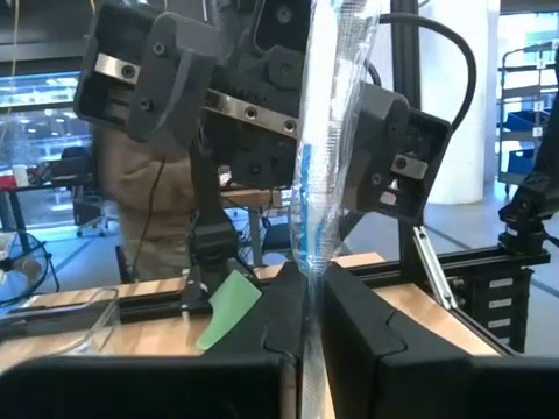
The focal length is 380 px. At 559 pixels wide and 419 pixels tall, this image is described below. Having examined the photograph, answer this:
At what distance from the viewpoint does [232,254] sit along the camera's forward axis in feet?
2.132

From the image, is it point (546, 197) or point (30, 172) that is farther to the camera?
point (30, 172)

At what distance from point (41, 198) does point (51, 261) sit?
0.927m

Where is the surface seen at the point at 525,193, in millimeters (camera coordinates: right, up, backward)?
(465, 30, -704)

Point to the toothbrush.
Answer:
[316, 175]

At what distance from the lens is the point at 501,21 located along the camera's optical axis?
13.265 ft

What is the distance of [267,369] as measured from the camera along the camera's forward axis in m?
0.034

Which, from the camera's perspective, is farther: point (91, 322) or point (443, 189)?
point (443, 189)

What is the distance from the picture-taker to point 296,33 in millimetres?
202

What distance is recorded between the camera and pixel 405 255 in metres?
0.686

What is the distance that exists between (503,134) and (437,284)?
411.9 centimetres

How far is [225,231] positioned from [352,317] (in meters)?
0.563

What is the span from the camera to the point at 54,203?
389.0 centimetres

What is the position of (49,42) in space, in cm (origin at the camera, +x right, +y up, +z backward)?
(-240.3, 174.5, -392.2)

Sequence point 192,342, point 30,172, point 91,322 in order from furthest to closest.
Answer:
point 30,172 → point 91,322 → point 192,342

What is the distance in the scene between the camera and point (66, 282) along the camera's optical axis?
2943 mm

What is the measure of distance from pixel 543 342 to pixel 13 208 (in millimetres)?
4585

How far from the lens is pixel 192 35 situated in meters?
0.165
